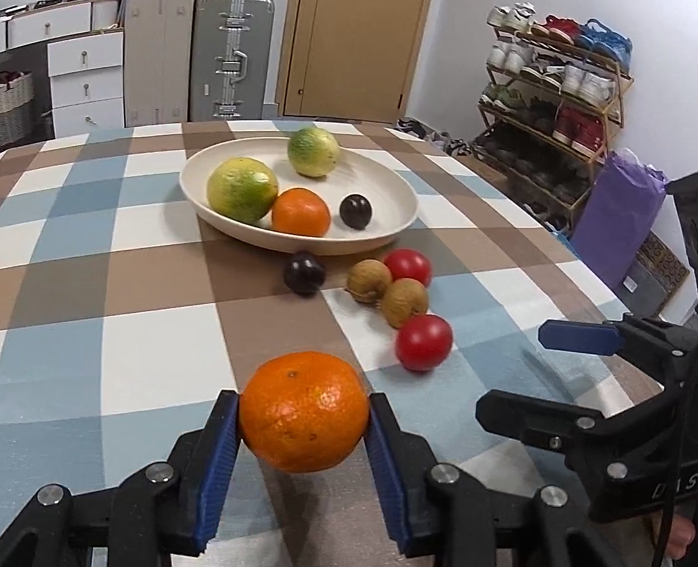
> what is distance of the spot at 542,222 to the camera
approx. 146.1 cm
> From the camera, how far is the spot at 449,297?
approx. 25.9 cm
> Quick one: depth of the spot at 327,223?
approx. 25.3 cm
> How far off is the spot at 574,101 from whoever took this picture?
approx. 116.2 cm
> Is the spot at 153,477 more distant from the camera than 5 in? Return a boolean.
false
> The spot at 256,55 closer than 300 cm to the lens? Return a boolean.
true
